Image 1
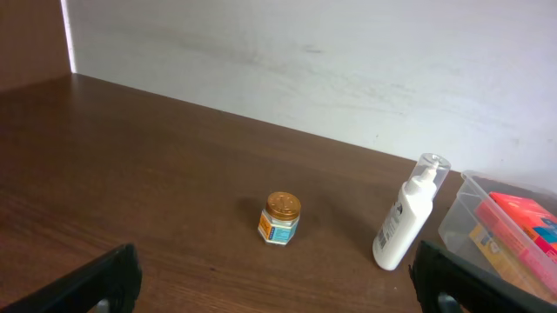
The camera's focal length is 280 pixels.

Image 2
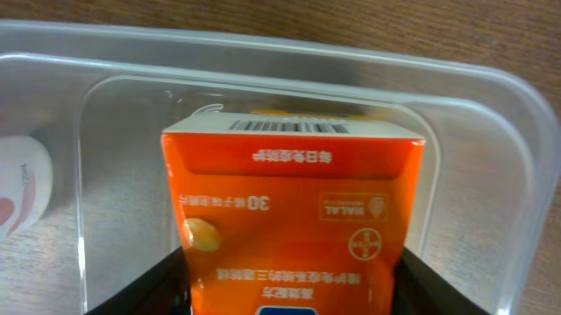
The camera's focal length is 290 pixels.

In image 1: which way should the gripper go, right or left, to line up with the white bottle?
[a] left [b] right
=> b
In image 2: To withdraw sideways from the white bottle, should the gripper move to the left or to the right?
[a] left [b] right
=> b
